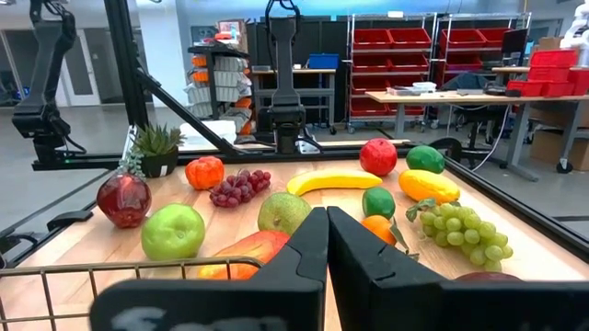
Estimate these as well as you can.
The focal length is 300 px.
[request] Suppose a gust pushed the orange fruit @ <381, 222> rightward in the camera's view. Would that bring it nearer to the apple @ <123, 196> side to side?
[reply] No
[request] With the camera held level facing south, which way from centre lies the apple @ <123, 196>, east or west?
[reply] East
